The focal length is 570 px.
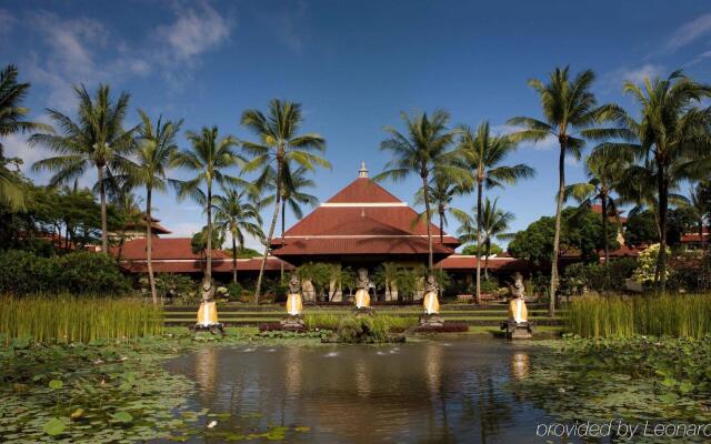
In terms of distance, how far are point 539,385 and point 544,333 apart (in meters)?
10.4

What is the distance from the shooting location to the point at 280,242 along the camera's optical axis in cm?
3759

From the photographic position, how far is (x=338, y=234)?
1352 inches

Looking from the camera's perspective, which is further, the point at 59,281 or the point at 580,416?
the point at 59,281

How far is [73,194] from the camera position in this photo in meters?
40.4

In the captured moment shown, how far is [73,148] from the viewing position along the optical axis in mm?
29156

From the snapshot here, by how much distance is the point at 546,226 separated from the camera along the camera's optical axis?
41469mm

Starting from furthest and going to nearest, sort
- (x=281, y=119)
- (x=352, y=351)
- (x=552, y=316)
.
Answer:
1. (x=281, y=119)
2. (x=552, y=316)
3. (x=352, y=351)

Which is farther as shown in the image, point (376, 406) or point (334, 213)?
point (334, 213)

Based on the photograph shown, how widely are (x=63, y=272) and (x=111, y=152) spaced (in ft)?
25.5

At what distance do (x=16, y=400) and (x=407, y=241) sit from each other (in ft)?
89.1

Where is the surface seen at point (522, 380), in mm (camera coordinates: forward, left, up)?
(8688, -2569, -2432)

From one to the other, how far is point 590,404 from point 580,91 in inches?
844

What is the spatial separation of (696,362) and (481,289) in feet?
90.8

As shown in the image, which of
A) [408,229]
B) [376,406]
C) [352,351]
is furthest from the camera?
[408,229]

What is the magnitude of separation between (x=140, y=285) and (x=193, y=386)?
3756 centimetres

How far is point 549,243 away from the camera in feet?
134

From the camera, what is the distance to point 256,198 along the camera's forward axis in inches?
1554

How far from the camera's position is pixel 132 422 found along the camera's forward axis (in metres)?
5.84

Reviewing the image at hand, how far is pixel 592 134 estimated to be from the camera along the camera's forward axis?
25.8m

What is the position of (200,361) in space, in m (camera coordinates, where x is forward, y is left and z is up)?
(11.30, 3.10, -2.79)

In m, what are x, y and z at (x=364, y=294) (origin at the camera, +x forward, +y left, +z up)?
(19.42, -0.32, -2.50)

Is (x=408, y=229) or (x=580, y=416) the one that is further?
(x=408, y=229)
